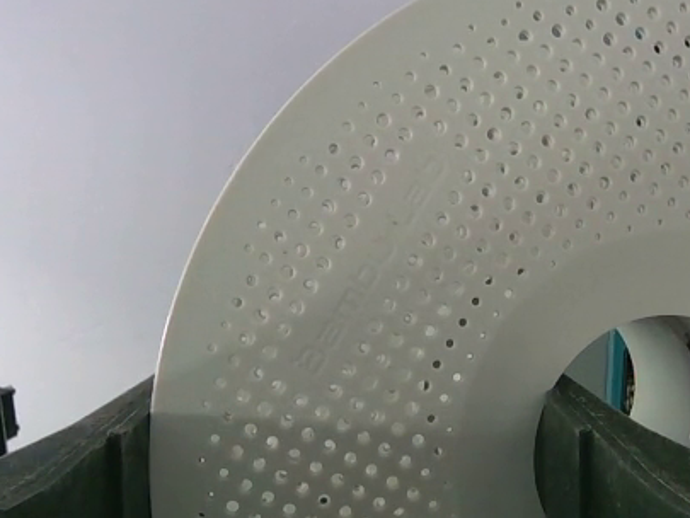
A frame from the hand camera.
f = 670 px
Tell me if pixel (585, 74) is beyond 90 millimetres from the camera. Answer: yep
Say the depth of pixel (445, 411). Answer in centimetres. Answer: I'd say 11.5 centimetres.
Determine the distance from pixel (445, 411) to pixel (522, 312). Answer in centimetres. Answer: About 2.2 centimetres apart.
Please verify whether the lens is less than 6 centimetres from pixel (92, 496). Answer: nope
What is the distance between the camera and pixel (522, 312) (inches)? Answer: 4.5 inches or so.
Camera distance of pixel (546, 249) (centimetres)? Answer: Around 11.5 centimetres.
